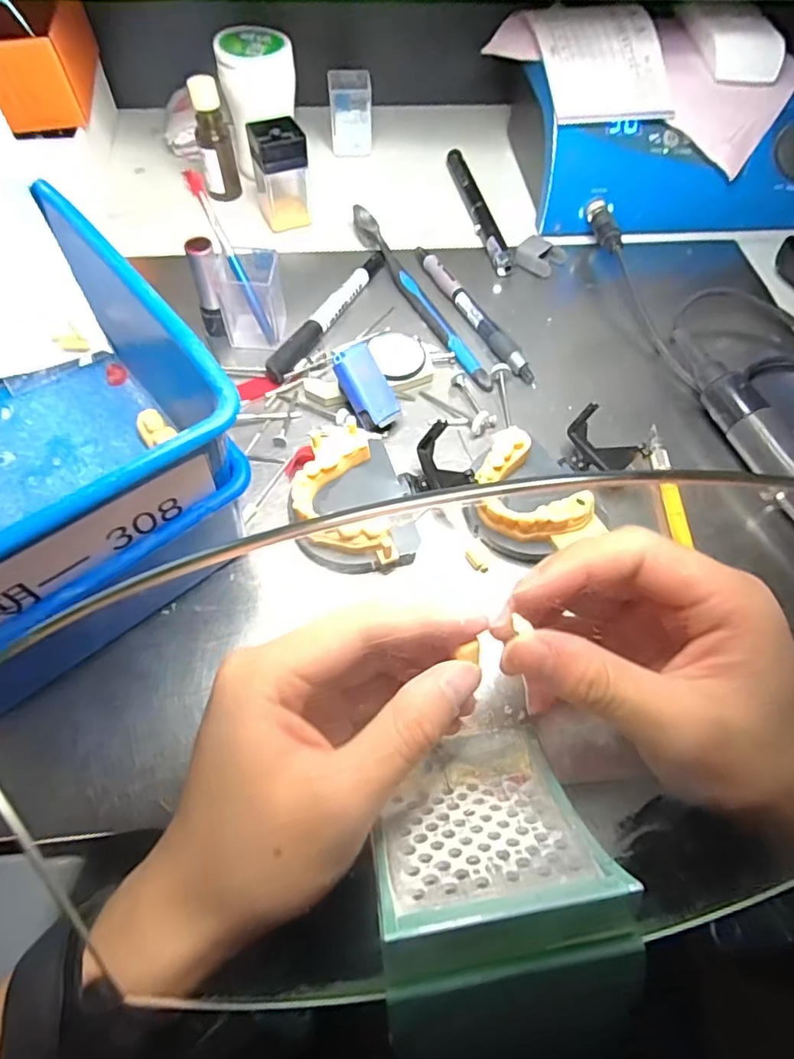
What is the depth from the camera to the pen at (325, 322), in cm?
36.8
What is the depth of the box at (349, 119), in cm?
47.1
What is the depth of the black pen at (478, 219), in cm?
43.6
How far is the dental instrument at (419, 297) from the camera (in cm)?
38.0
